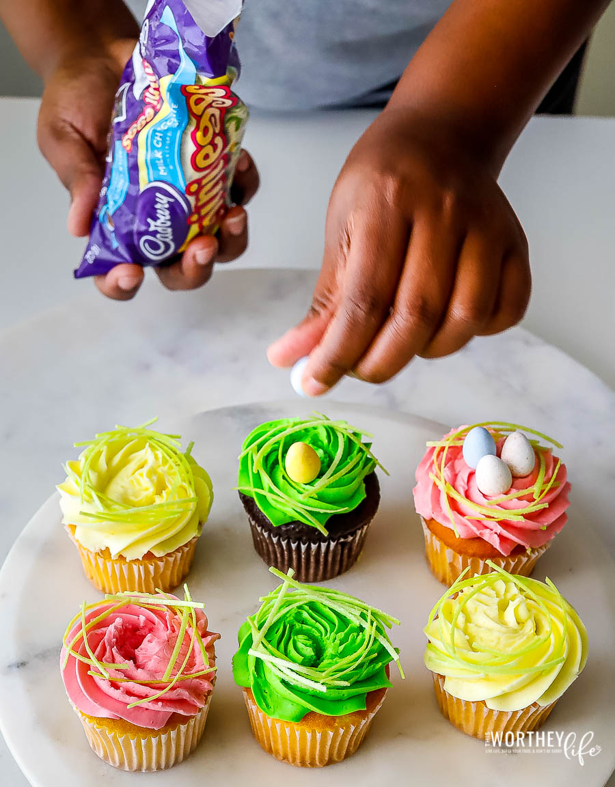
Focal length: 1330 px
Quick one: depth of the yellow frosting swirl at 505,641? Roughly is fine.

Around 59 centimetres.

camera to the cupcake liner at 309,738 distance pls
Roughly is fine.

The camera is 58 centimetres from the cupcake liner at 309,738.

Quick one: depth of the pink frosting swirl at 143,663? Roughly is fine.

That's 57 centimetres.

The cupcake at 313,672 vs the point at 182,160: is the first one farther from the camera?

no

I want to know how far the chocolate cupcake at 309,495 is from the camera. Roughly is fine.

Roughly 65 centimetres from the viewpoint.

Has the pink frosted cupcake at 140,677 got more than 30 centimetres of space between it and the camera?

yes

